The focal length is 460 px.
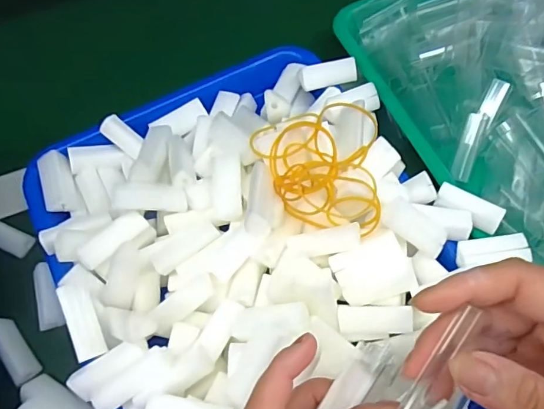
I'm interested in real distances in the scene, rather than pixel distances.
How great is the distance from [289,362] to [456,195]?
175mm

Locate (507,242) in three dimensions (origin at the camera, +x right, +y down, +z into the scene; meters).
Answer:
(0.154, 0.024, 0.287)

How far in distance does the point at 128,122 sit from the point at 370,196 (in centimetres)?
20.4

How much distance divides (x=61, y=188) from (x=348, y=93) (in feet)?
0.737

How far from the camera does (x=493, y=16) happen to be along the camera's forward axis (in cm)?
36.5

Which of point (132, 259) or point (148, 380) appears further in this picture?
point (132, 259)

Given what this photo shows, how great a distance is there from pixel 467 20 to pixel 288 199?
22.1cm

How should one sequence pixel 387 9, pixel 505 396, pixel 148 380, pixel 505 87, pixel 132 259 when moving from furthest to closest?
1. pixel 387 9
2. pixel 505 87
3. pixel 132 259
4. pixel 148 380
5. pixel 505 396

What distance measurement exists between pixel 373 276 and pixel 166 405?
0.463 ft

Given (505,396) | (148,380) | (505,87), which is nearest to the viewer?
(505,396)

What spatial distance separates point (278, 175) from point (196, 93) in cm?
12.9

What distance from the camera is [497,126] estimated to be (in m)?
0.345

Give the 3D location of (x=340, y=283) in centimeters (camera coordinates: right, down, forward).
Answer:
(4.4, 5.0, 29.0)

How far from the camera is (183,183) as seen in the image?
13.04 inches

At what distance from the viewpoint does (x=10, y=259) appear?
14.27 inches

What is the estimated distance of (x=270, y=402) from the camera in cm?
19.1

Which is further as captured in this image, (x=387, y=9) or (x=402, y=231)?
(x=387, y=9)

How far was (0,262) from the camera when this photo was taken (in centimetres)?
35.8

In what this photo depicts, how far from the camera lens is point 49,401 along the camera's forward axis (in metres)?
0.309

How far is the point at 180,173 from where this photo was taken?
330mm

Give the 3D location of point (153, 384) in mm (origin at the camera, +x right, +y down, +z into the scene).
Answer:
(-65, 100, 264)

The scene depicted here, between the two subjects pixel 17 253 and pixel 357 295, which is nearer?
pixel 357 295

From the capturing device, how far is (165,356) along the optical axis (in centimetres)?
27.4
